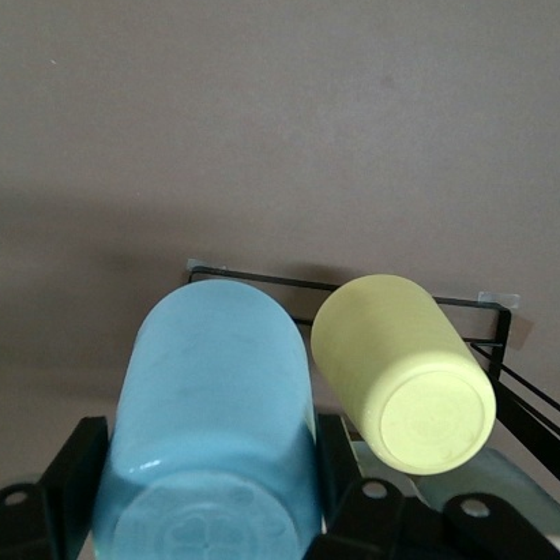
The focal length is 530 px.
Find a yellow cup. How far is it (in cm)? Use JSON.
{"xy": [406, 379], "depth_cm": 21.4}
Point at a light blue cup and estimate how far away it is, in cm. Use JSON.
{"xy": [209, 477], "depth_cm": 11.4}
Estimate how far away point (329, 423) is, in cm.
14.9
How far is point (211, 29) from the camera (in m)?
0.342
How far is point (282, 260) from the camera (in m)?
0.368
